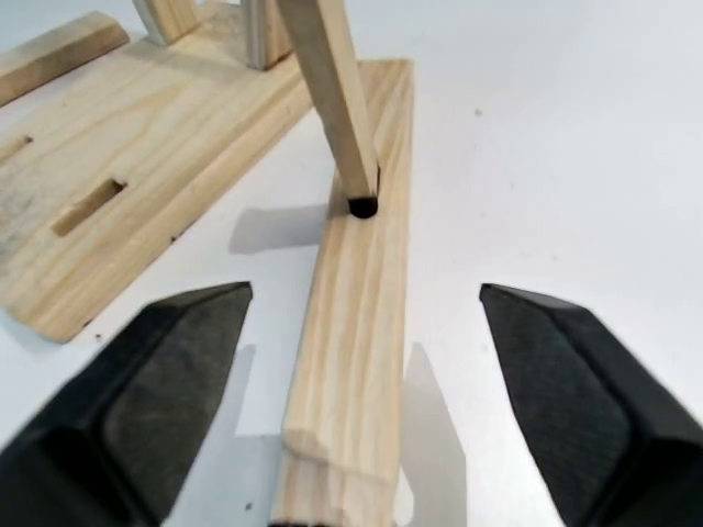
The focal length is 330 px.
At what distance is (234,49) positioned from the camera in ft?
0.703

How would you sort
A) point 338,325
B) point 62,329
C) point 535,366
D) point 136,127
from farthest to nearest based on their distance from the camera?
point 136,127 → point 62,329 → point 338,325 → point 535,366

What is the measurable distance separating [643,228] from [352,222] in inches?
5.33

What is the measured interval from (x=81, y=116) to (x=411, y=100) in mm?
189

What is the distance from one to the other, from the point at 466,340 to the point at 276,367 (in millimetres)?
78

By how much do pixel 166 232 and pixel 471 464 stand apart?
0.540 ft

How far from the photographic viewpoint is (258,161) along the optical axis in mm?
196

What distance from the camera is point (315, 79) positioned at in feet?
0.283

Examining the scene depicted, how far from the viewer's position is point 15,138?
0.187 m

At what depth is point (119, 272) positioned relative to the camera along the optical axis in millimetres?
151

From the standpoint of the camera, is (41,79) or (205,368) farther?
(41,79)

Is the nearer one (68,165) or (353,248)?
(353,248)

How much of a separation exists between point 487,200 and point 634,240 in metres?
0.066

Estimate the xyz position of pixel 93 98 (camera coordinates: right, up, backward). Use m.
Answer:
(-0.158, 0.111, -0.201)

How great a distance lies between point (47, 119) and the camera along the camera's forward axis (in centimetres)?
19.5

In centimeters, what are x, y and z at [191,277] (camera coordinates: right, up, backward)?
(-7.9, 0.2, -16.1)

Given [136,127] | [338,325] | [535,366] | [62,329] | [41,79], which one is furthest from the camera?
[41,79]

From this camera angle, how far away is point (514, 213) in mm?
164

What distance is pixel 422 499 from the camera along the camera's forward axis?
109 millimetres

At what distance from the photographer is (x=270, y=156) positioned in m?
0.198

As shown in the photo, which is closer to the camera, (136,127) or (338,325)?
(338,325)

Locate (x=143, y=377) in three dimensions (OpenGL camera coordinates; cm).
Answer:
(-3.6, -1.6, -5.7)

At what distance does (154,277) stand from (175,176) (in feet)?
0.163
